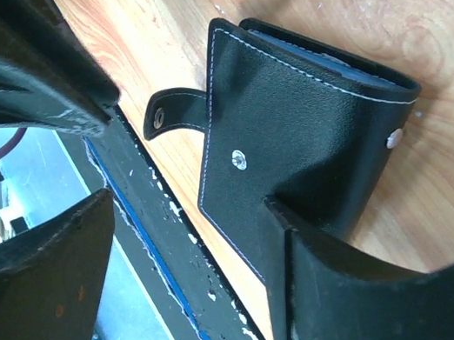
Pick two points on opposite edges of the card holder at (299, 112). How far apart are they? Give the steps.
Real size ≈ 9.0 cm
Edge pixels: (166, 89), (369, 194)
Size in pixels = √((369 − 166)² + (194 − 89)²) = 229 px
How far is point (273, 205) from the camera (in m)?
0.122
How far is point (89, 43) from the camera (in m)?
0.262
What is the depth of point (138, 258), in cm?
31.9
